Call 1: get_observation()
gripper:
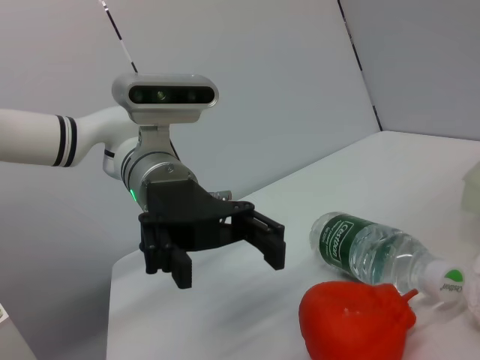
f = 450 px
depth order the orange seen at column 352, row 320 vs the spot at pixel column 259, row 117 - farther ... the spot at pixel column 259, row 117
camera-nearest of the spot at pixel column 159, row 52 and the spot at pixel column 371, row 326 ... the spot at pixel column 371, row 326
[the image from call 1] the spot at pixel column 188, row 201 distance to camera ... 36 cm
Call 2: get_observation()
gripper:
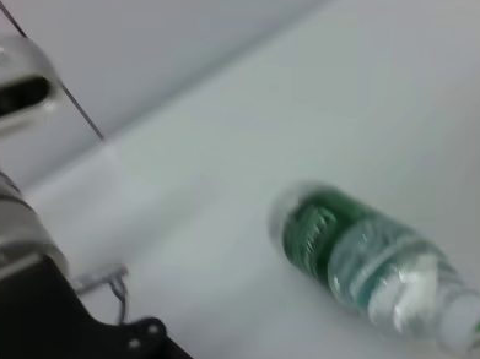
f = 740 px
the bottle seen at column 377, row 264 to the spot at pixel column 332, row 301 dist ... 8 cm
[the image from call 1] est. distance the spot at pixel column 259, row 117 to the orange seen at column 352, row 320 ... 59 cm
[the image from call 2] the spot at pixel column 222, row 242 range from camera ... 58 cm
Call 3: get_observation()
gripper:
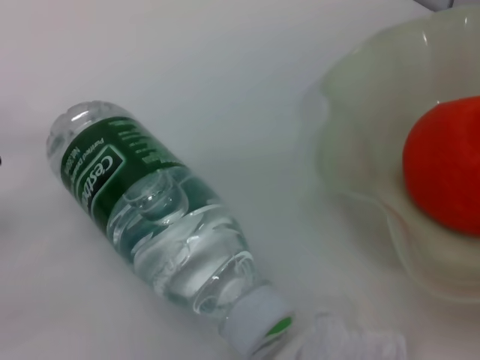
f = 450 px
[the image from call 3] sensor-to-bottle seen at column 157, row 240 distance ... 22 cm
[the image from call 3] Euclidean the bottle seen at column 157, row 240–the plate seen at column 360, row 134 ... 14 cm
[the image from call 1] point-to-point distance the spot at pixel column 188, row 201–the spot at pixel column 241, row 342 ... 17 cm
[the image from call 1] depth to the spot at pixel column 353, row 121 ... 92 cm
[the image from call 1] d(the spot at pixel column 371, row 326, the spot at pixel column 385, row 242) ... 11 cm
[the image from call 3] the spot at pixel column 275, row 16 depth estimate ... 41 cm
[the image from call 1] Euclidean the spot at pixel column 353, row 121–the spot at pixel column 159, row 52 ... 40 cm
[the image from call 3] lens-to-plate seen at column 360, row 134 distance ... 27 cm
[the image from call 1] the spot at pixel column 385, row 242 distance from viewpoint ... 41 cm
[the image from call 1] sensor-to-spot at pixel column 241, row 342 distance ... 45 cm
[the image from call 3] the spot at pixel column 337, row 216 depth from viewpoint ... 28 cm
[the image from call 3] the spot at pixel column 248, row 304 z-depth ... 20 cm
